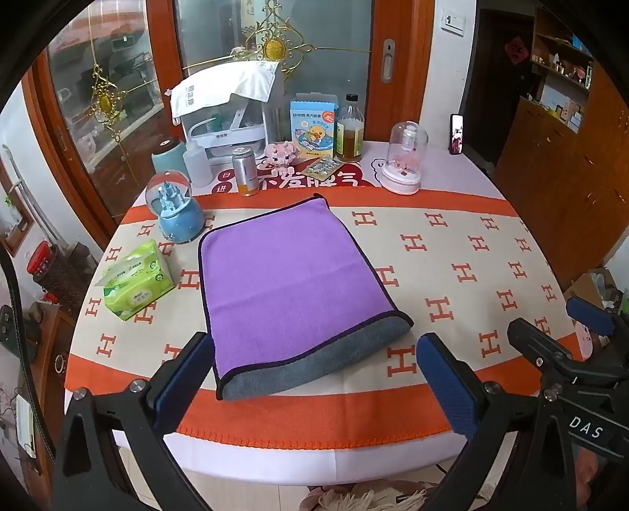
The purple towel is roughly 30 centimeters across.
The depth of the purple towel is 41 centimeters.
